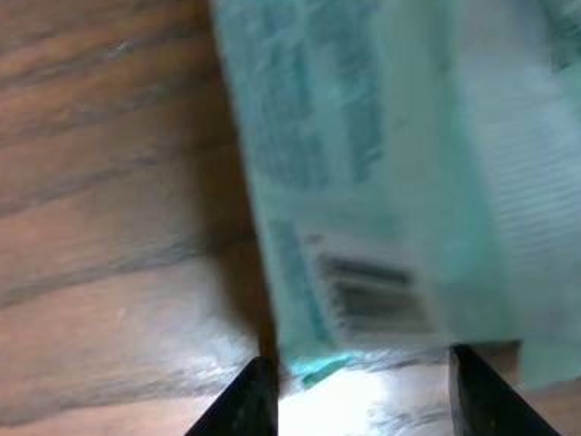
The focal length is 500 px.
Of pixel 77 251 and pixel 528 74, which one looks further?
pixel 77 251

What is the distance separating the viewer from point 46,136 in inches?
3.39

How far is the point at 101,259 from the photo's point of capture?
0.305ft

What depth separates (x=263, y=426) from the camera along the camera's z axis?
8.4cm

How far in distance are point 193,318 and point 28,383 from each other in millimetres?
38

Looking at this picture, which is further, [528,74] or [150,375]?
[150,375]

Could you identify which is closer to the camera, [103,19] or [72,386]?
[103,19]

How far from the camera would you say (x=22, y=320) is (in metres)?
0.100

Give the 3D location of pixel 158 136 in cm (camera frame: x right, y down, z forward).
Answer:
(-2.1, -1.3, 8.4)

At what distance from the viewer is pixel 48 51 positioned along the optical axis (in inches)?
3.20

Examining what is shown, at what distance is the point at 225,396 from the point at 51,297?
0.136 ft

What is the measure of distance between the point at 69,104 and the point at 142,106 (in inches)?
0.47

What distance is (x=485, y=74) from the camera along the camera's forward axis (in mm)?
66

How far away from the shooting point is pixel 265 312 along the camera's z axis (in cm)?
9.3

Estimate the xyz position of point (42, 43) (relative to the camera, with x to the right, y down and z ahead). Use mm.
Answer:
(-38, -27, 81)

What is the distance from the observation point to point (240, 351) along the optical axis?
0.097 meters

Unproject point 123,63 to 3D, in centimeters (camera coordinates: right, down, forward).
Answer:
(-2.6, -2.4, 8.1)

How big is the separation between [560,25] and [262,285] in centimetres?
6.3

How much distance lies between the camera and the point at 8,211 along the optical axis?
0.301 feet

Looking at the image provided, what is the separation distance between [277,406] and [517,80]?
73 millimetres
